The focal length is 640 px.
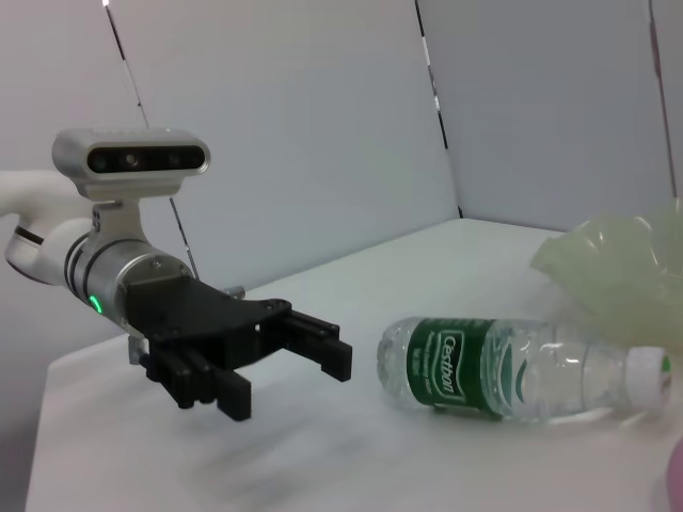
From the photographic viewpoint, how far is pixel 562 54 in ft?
2.22

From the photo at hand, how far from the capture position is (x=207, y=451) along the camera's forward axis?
0.47m

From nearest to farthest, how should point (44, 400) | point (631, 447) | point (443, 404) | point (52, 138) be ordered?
point (631, 447) < point (443, 404) < point (44, 400) < point (52, 138)

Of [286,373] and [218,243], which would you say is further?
[218,243]

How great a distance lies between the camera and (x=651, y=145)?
2.012 feet

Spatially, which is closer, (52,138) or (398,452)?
(398,452)

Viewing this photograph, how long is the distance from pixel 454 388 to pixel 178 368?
174 mm

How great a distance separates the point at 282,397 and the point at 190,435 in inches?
3.00

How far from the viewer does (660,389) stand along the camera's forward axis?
0.35 meters

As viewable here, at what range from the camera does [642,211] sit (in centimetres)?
65.1

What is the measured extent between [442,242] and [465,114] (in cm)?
17.8

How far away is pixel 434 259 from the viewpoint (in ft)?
2.63

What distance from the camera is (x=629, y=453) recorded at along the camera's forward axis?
0.35 metres

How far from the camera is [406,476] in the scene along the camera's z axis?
0.38 m

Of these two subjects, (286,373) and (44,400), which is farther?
(44,400)

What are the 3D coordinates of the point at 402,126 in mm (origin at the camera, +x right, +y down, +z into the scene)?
(78, -188, 926)

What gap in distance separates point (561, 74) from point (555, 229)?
189mm

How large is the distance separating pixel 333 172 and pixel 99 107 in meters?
0.31

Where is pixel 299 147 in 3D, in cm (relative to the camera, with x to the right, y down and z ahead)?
(-6.7, -15.0, 88.0)

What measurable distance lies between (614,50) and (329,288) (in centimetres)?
40.1

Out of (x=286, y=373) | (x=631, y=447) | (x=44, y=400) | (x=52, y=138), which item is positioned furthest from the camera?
(x=52, y=138)

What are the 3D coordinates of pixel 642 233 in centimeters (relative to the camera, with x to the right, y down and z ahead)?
(25.6, -2.1, 56.7)

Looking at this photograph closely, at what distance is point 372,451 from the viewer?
41.6cm
